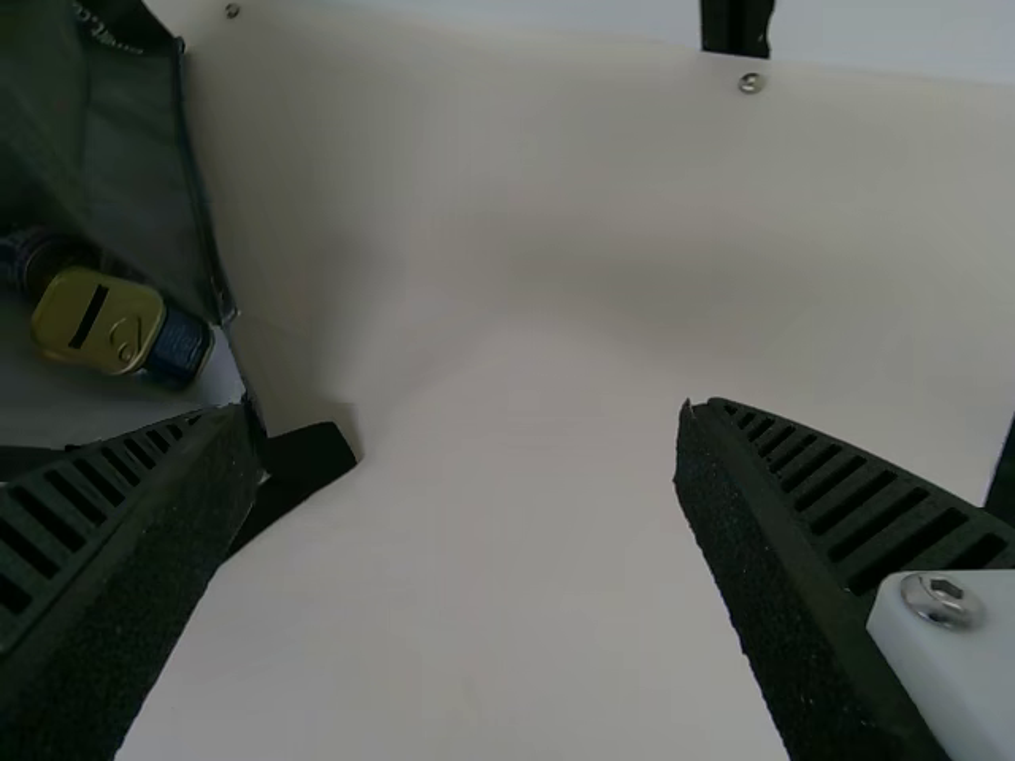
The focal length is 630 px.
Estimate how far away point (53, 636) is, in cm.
6.3
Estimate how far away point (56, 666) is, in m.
0.061
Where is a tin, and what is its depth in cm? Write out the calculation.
Position in the image: (99, 322)
Opposite edges: (36, 305), (209, 350)
Span in pixels = sqrt((209 - 36)^2 + (350 - 305)^2) = 179 px
True span ≈ 11.3 cm
Distance = focal length * true span / span in pixels = 630 * 11.3 / 179 = 39.8 cm
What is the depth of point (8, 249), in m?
0.417
